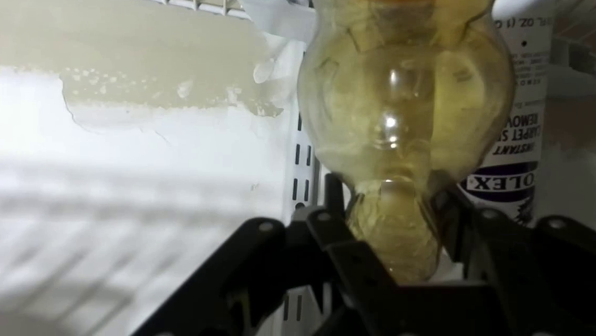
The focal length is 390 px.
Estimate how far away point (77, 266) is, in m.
0.297
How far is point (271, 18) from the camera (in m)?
0.314
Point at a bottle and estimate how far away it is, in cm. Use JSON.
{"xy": [399, 99], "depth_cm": 13.2}
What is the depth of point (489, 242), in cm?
10.3
